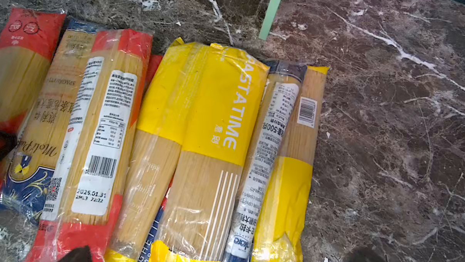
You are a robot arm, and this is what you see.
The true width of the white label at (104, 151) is 3.3 centimeters.
